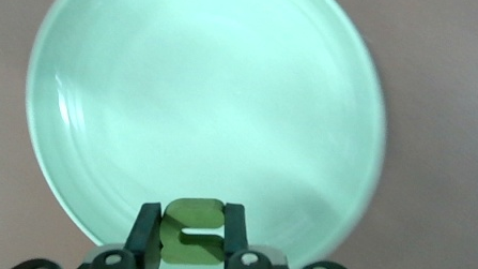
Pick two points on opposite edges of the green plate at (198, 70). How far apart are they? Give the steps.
True span ≈ 19.6 cm
Opposite edges: (28, 73), (384, 118)
Span in the image = √((384 − 28)² + (118 − 73)²) = 359 px
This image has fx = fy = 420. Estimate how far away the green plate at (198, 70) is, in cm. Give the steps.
Depth = focal length × true span ÷ span in the image = 420 × 19.6 ÷ 359 = 22.9 cm
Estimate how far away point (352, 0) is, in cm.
22.0
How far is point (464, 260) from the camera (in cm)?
23.6
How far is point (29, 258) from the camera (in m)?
0.30
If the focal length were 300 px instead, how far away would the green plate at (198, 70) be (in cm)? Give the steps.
Depth = focal length × true span ÷ span in the image = 300 × 19.6 ÷ 359 = 16.4 cm
